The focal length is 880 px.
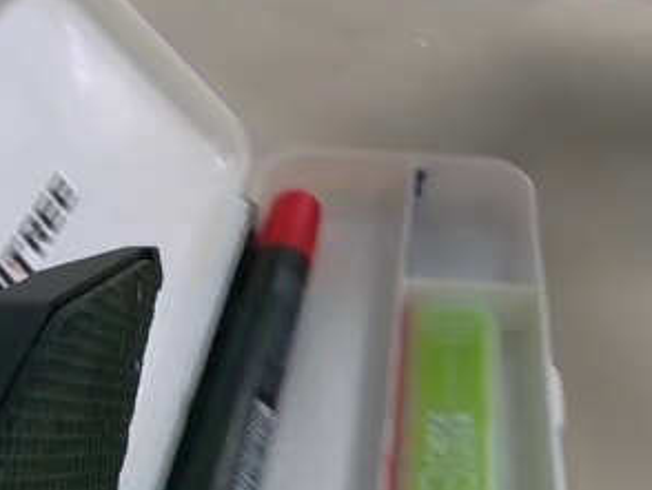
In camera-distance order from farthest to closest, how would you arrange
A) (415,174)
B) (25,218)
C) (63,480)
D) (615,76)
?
(615,76) > (415,174) > (25,218) > (63,480)

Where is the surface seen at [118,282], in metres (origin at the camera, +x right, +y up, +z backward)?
(-0.022, -0.004, -0.094)

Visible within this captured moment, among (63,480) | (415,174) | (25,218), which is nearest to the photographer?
(63,480)

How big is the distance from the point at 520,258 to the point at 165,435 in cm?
12.0

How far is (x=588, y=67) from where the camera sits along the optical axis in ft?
1.18

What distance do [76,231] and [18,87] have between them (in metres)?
0.04

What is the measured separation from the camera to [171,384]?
0.20 m

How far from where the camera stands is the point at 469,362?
0.22 meters

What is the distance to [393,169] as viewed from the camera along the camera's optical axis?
0.29 meters

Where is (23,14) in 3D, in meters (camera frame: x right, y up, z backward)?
(-0.075, 0.058, -0.224)

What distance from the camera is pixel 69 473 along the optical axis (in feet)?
0.26

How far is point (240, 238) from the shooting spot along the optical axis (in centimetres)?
24.8

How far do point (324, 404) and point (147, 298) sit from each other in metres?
0.13

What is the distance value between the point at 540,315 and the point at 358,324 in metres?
0.05

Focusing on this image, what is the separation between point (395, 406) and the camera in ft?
0.70

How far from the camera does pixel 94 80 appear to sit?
0.765 ft

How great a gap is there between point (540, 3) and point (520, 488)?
274 millimetres

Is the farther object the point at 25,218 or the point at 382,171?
the point at 382,171

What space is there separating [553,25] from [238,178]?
0.20 meters

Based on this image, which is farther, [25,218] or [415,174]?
[415,174]

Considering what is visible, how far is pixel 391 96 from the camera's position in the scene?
1.125 feet

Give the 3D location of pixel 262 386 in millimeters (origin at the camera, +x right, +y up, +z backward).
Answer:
(-15, -34, -211)

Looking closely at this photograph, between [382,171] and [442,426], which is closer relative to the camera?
[442,426]
